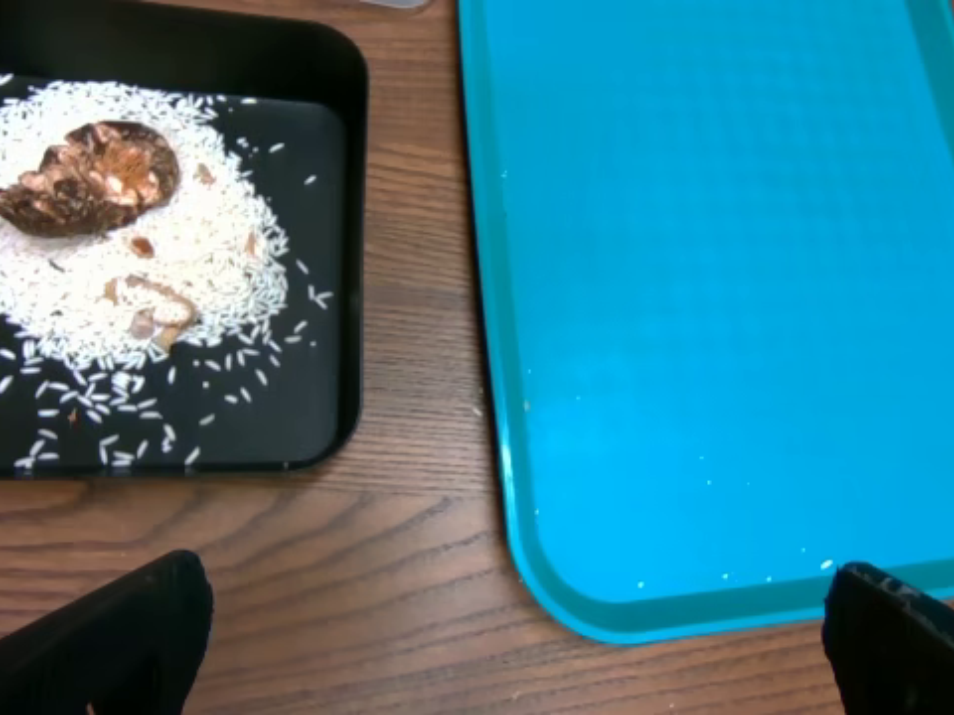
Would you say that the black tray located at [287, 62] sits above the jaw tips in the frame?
yes
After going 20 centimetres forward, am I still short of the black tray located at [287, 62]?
yes
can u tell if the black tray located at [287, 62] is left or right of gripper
left
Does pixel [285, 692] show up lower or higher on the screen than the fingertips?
lower
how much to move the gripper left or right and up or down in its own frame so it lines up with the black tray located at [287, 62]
left by 10.1 centimetres, then up by 6.5 centimetres
